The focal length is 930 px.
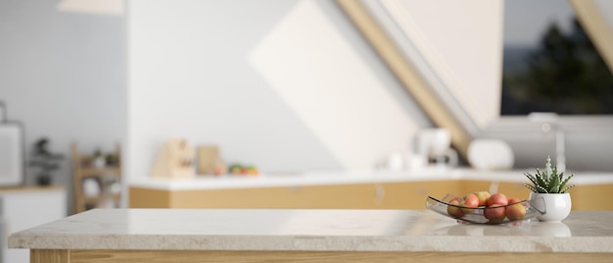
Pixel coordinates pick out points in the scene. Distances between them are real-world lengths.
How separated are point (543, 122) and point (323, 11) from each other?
169 centimetres

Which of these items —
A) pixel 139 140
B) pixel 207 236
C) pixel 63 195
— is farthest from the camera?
pixel 63 195

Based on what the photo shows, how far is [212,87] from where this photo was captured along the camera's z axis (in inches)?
224

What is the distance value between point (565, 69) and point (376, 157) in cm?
144

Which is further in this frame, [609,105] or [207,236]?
[609,105]

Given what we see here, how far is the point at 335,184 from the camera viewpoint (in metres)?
5.81

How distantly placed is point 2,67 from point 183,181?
3.71 m

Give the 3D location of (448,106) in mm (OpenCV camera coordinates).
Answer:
(1011, -177, 6621)

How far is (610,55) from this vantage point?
5.59 metres

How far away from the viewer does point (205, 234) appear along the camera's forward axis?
2.58m

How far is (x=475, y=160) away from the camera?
661 centimetres

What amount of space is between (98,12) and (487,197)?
6545 mm

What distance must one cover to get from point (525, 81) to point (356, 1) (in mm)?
1276

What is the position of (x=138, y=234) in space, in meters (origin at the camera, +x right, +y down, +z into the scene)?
(-0.46, 0.28, 2.58)

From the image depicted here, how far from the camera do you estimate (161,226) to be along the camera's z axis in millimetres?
2748

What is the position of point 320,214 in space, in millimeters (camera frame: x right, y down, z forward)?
(47, 276, 3111)

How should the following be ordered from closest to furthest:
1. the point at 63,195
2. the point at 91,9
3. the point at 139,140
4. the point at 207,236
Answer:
the point at 207,236
the point at 139,140
the point at 63,195
the point at 91,9

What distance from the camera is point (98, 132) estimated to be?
28.9 feet

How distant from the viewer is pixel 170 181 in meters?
5.09

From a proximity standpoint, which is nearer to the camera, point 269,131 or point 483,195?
point 483,195

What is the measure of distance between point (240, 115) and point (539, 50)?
2.04m

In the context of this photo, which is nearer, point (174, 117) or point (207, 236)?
point (207, 236)

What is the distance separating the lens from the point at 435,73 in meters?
6.41
